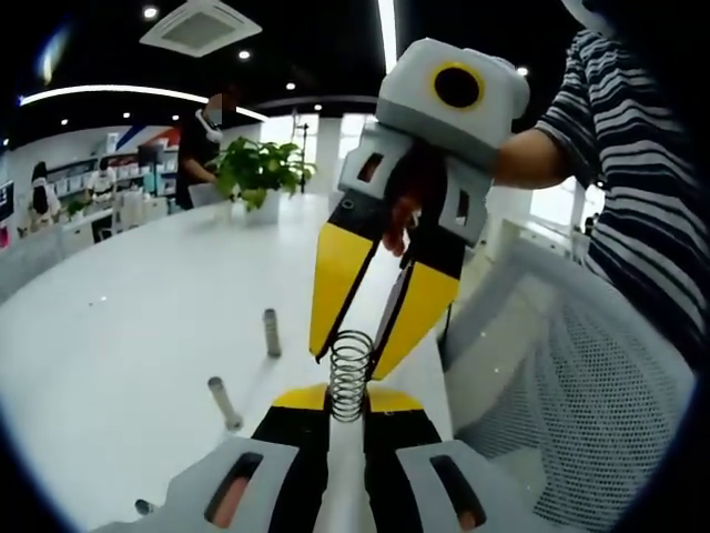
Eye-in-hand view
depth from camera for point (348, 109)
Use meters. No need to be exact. About 4.03 meters.
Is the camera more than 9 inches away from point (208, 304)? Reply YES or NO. YES.
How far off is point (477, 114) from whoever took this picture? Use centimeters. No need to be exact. About 9 centimeters.
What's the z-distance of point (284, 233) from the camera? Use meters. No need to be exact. About 0.70 meters.
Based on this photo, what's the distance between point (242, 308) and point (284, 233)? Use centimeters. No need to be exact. About 43 centimeters.
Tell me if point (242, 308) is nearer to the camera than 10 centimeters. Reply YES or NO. NO.
